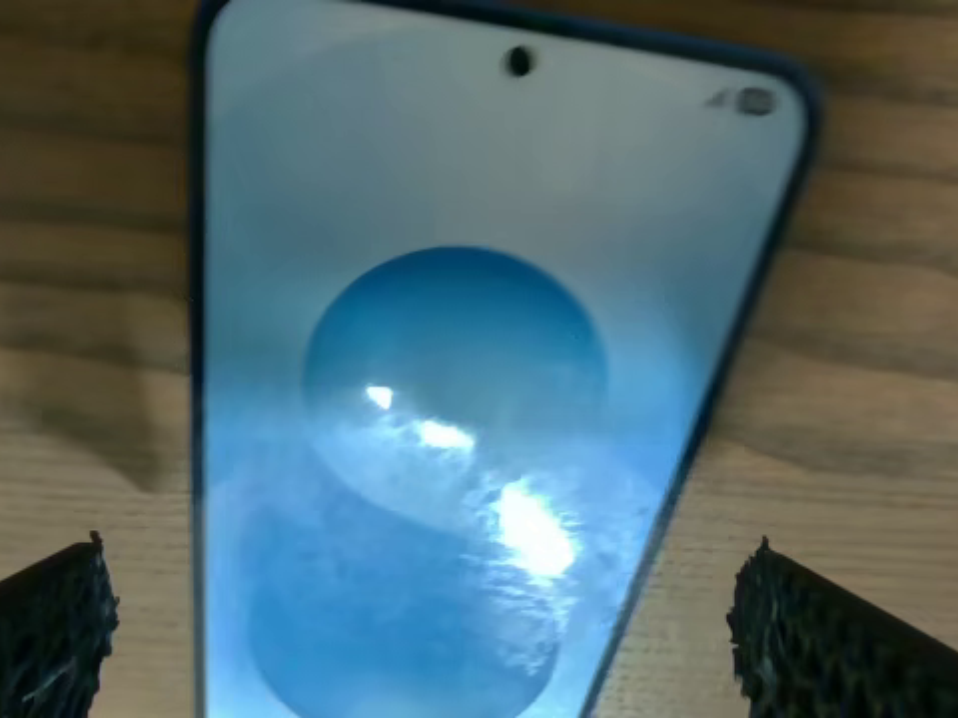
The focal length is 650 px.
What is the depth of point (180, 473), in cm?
10.8
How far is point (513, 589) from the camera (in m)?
0.110
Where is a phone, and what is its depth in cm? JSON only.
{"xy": [497, 180], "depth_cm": 8.2}
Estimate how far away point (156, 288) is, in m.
0.094
